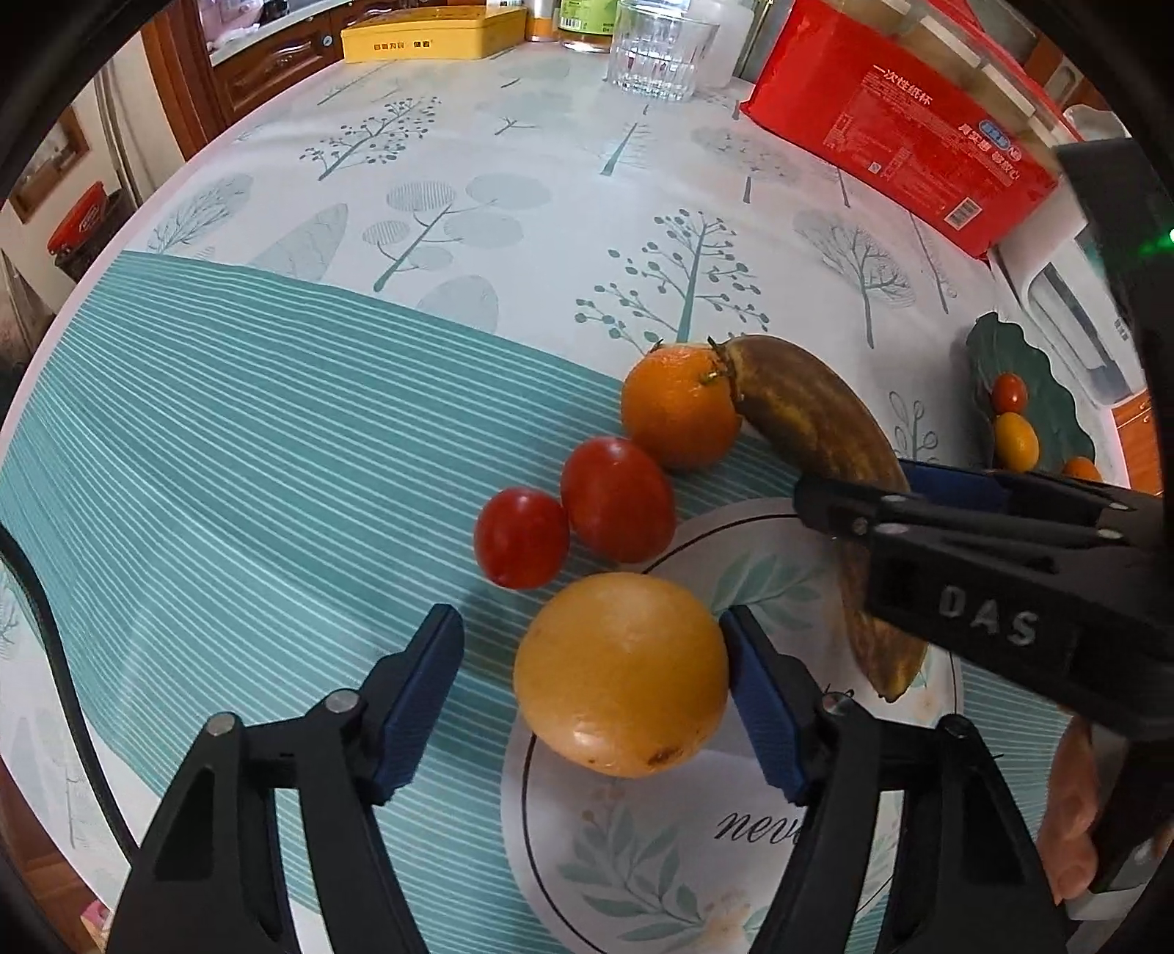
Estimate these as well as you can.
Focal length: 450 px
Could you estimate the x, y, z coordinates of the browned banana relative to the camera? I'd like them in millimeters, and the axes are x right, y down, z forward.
(70, -30, 133)
